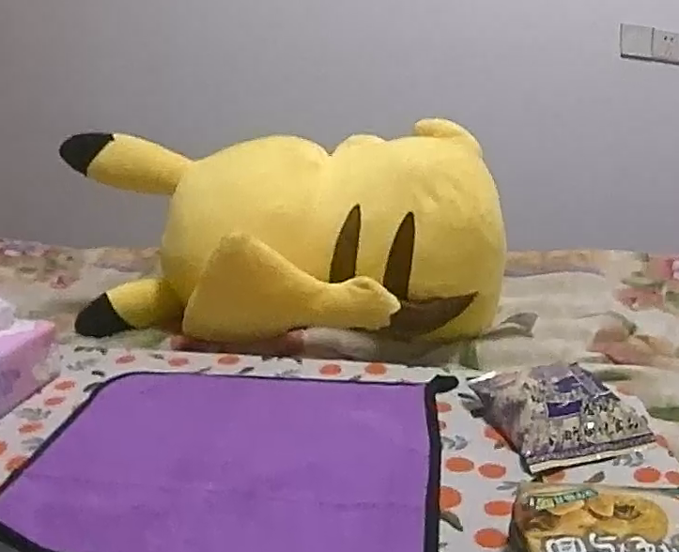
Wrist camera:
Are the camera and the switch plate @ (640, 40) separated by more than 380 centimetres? Nope.
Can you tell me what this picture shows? A big plush toy lies on its side on a floral-patterned cover, behind a cloth with dark edging, two snack packages and part of a pink box, with a plain wall in the background.
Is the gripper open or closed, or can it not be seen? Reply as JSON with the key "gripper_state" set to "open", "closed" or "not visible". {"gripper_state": "not visible"}
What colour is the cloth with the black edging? The cloth is purple.
